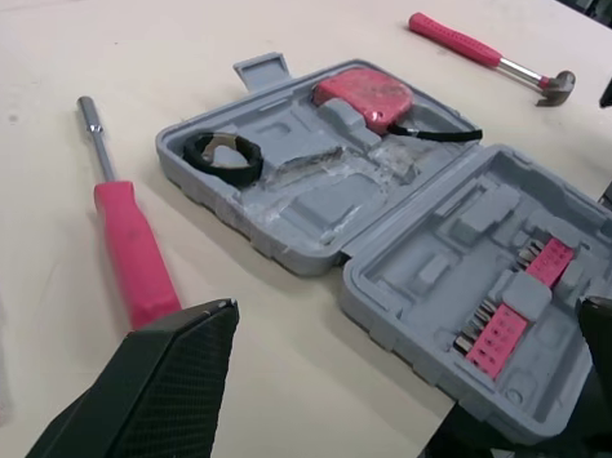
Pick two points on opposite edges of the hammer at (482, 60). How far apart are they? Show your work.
Real span ≈ 14.9 cm
Endpoints: (433, 41), (568, 94)
Apparent span = √((568 - 433)² + (94 - 41)²) = 145 px
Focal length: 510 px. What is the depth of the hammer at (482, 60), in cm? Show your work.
Distance = focal length × real span / apparent span = 510 × 14.9 / 145 = 52.4 cm
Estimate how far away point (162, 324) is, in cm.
7.9
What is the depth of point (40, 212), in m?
0.245
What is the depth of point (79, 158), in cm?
27.6
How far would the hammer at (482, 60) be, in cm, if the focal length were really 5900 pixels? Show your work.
Distance = focal length × real span / apparent span = 5900 × 14.9 / 145 = 606.3 cm
